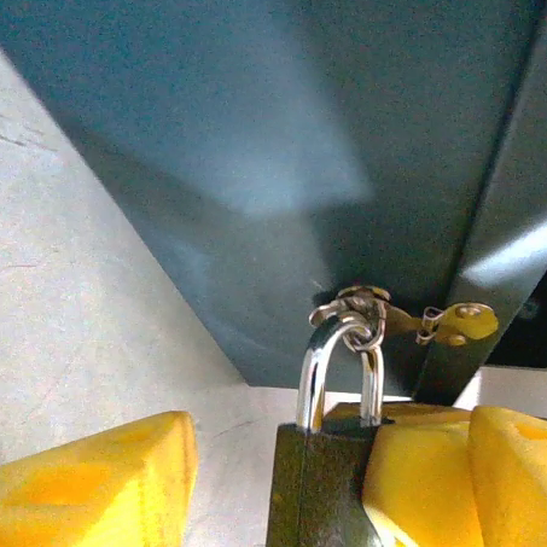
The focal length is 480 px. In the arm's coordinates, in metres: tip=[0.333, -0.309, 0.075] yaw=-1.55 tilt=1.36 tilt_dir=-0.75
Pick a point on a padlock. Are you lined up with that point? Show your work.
Padlock: at (321, 455)
Where the gripper would land if lowered vertically: (327, 438)
Error right in the picture ≈ -0.001 m
Error up in the picture ≈ -0.003 m
Picture right, in the arm's axes = (cos(yaw), sin(yaw)) = (cos(-1.55), sin(-1.55)) = (0.021, -1.000)
Picture up, in the arm's axes = (-sin(yaw), cos(yaw)) = (1.000, 0.021)
Move = error right · picture right + error up · picture up = -0.001 · (0.021, -1.000) + (-0.003) · (1.000, 0.021) = (-0.003, 0.001) m
Target = tip + move = (0.333, -0.309) + (-0.003, 0.001) = (0.330, -0.308) m
Distance to move = √((-0.003)² + 0.001²) = 0.003 m
Lined up (within 0.02 m)? 0.003 < 0.02, so yes
